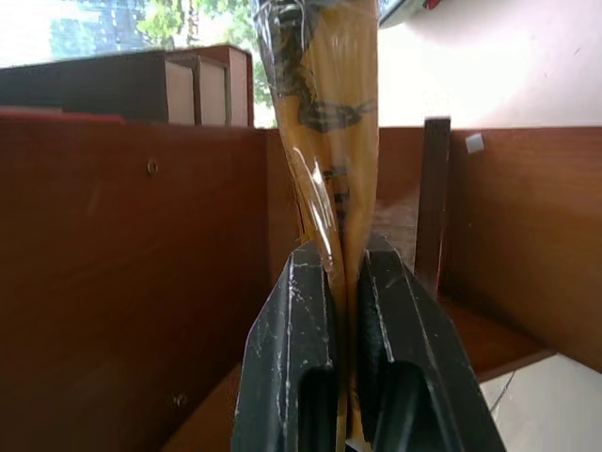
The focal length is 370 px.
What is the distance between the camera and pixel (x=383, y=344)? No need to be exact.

6 cm

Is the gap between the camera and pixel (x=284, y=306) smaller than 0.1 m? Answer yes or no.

yes

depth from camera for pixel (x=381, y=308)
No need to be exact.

6 cm

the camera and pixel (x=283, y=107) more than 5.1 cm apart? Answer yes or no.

yes

